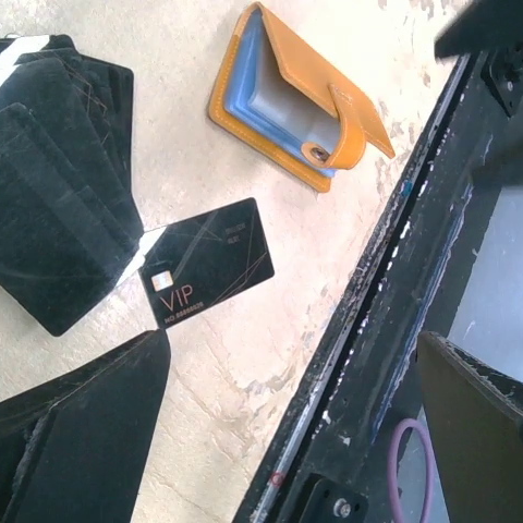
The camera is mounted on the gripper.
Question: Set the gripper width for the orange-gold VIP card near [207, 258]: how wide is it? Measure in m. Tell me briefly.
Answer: Somewhere near 0.052 m.

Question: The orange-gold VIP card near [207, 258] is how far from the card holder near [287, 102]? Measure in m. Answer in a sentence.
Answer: The distance is about 0.106 m.

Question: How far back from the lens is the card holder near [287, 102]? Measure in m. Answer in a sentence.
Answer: The depth is 0.284 m.

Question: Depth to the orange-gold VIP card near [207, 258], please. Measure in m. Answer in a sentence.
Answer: Its depth is about 0.276 m.

